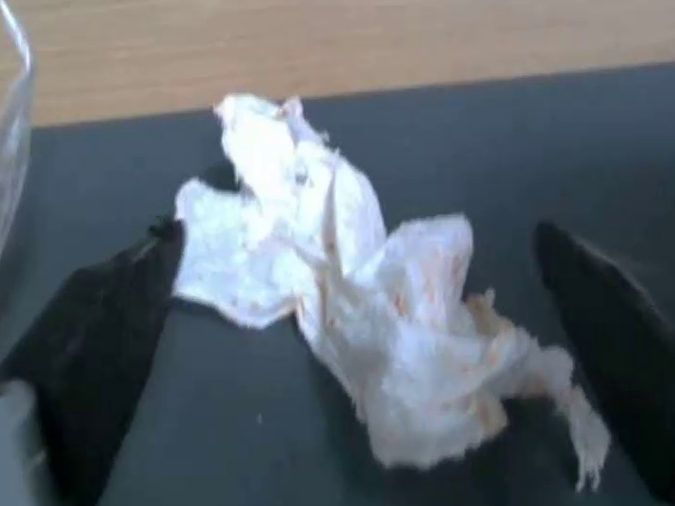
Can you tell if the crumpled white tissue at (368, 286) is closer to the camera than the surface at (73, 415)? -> no
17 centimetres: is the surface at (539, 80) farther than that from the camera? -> yes
